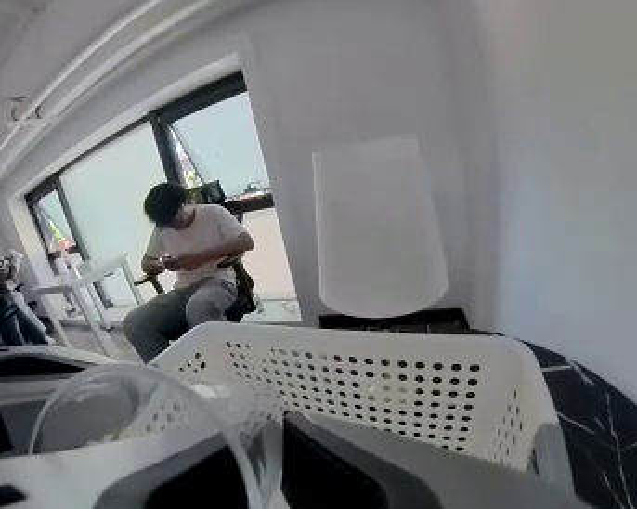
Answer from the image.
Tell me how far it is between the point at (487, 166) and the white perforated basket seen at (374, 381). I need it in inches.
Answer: Around 42.1 inches
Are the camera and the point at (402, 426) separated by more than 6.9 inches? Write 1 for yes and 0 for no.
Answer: 1
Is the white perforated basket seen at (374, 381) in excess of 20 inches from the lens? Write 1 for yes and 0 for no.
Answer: 0
